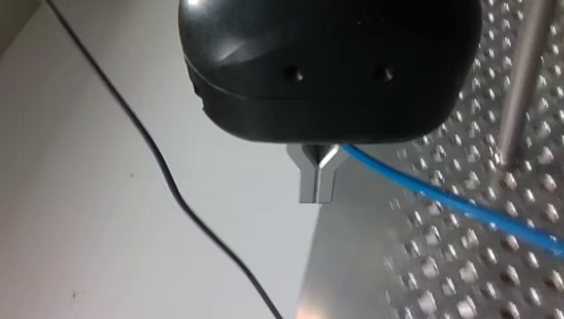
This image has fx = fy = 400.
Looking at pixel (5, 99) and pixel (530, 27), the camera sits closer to pixel (530, 27).
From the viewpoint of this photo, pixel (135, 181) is 4.5 feet away.
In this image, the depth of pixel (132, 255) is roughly 4.0 feet.
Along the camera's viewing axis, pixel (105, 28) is 6.5 feet out.
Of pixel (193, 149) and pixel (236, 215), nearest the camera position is pixel (236, 215).
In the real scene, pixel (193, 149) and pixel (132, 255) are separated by 1.3 feet, point to point.
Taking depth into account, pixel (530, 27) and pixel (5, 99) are 7.5 feet apart.
